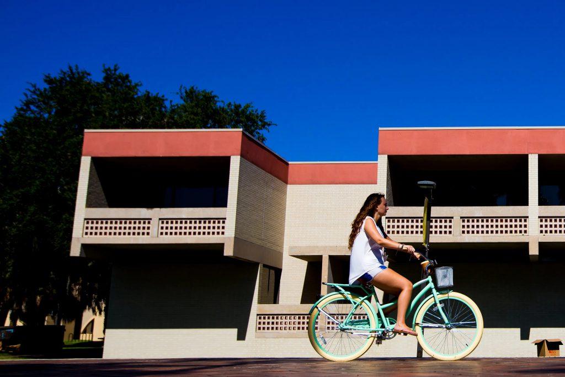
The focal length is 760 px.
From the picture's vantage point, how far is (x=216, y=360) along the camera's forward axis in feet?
31.2

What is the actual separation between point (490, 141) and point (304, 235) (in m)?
6.68

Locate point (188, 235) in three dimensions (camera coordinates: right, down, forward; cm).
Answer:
(-272, 136, 2192)

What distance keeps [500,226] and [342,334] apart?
13.6 meters

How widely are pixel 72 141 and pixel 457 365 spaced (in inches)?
1025

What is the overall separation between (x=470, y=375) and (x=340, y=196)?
18.6 metres

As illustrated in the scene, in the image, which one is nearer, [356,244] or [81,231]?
[356,244]

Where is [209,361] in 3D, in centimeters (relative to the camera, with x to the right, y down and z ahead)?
(-86, 206, 900)

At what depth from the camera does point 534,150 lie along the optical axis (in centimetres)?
2117

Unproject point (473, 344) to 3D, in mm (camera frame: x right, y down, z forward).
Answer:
(1946, 1589, 7738)

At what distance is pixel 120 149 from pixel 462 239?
1034 centimetres

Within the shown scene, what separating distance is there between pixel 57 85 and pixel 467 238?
2216cm

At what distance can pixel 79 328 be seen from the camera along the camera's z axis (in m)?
60.8

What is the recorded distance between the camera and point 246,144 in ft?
74.1

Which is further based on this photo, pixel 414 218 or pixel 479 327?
pixel 414 218

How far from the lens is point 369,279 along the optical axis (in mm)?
8055

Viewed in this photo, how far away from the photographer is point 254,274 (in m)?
23.7

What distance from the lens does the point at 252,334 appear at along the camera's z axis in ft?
76.5

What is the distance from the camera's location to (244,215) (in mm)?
22234

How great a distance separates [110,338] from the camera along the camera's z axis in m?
24.4
